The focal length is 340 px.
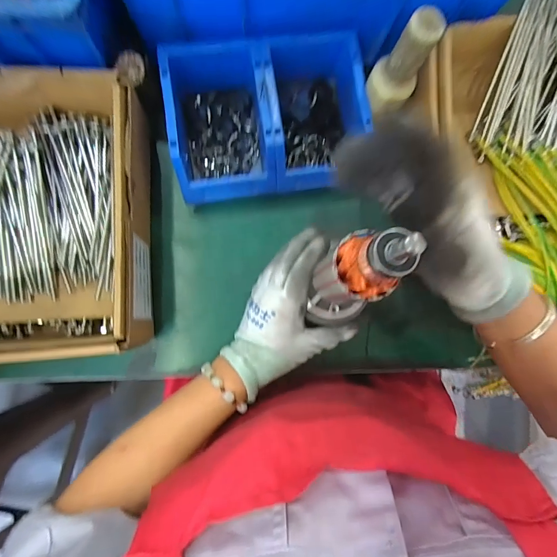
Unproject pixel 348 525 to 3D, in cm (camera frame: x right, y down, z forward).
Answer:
(4.0, 14.0, 19.6)

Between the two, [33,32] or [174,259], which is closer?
[33,32]

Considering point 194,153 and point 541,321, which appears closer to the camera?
point 541,321

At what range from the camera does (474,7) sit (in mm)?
368

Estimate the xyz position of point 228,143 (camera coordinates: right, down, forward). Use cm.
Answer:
(-6.0, -16.4, 41.8)

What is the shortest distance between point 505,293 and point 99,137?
1.322 feet

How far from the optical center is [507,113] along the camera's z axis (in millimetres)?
391

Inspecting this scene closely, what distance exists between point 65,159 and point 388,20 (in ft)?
1.23

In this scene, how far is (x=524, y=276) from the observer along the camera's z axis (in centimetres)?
24.6

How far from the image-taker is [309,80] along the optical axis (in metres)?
0.43

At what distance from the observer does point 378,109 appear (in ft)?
1.20

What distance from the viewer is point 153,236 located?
40.5 cm

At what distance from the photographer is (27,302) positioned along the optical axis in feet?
1.13

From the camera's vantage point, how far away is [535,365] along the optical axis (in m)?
0.27

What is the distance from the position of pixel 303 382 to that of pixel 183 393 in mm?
138

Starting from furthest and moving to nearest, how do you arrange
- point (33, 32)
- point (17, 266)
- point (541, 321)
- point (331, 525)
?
point (17, 266) → point (33, 32) → point (541, 321) → point (331, 525)

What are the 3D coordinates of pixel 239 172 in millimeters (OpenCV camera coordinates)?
(-48, -131, 422)

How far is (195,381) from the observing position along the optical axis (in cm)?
34.9

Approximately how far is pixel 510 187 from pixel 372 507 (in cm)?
35.4

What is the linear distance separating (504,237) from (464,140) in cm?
13.1

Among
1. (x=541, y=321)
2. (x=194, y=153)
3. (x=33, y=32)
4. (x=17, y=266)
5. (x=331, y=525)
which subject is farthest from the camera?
(x=194, y=153)

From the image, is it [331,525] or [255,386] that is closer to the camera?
[331,525]

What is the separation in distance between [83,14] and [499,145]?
43.9 cm
